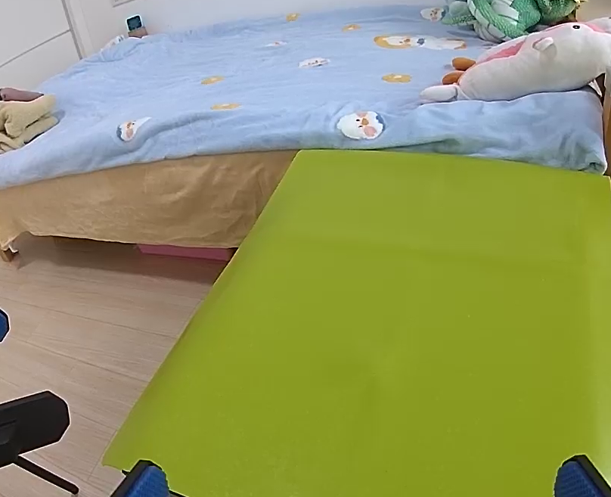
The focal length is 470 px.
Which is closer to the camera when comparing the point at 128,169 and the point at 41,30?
the point at 128,169

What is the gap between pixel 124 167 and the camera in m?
1.00

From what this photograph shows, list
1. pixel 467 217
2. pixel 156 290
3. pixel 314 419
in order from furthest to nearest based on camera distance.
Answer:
pixel 156 290 → pixel 467 217 → pixel 314 419

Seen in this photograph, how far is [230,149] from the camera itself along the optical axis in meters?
0.86

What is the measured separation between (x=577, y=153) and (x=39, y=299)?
1.48 metres

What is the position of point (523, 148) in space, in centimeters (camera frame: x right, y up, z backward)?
(32.8, 16.5, -65.2)

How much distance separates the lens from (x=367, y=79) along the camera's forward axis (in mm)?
1013

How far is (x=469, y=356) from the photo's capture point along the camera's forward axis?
0.39 m

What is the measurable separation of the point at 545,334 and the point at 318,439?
0.23 metres

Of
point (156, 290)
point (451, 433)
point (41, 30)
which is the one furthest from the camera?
point (41, 30)

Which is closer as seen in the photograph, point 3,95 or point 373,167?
point 373,167

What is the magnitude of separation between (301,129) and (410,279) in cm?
41.5

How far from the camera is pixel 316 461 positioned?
0.34m

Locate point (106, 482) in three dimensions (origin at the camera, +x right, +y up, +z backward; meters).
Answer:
(-0.406, -0.434, -0.769)

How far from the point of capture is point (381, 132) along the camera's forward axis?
0.75 meters

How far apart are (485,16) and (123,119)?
970 millimetres

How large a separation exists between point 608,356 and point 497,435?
0.15 metres

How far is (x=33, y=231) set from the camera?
4.363 ft

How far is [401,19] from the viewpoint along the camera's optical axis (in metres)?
1.51

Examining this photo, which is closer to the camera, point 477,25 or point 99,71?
point 477,25

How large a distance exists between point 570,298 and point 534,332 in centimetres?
6.9

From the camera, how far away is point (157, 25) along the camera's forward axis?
207.3 cm

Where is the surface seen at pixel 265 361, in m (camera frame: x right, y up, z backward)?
(-0.040, -0.106, -0.434)
